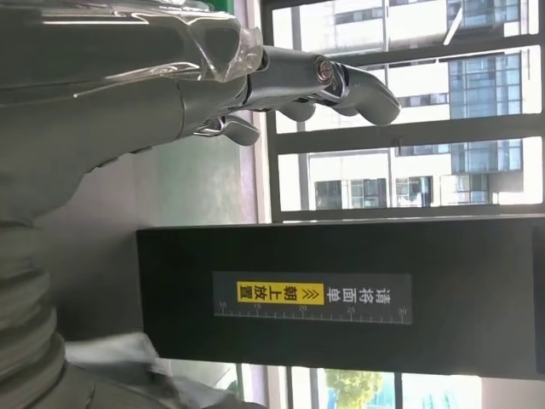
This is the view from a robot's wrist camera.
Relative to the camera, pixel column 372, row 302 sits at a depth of 29 cm.
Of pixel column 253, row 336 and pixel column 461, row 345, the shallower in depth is pixel column 461, row 345.
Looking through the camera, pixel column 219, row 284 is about 34 cm away.
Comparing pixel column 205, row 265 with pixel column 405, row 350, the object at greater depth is pixel column 205, row 265.
